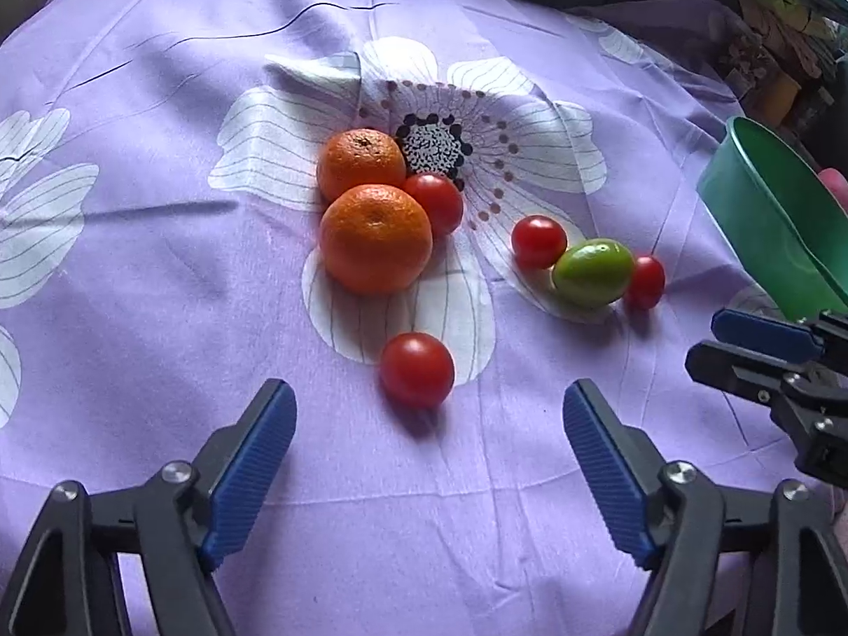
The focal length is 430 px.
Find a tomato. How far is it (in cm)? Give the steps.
Position in the image: (416, 370)
Edge pixels: (416, 332), (416, 410)
Size in pixels = 410 - 332 = 78 px
Physical size ≈ 2.8 cm
Depth = focal length × physical size / size in pixels = 430 × 2.8 / 78 = 15.4 cm
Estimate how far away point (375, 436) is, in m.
0.135
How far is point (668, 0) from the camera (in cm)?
49.6
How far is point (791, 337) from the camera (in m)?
0.143
